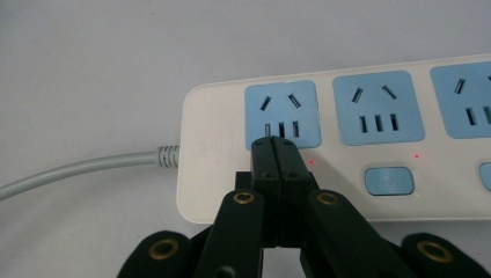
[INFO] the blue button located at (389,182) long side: 1.8 cm.
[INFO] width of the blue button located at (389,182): 1.1 cm.
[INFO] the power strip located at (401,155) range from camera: 10.2 cm.
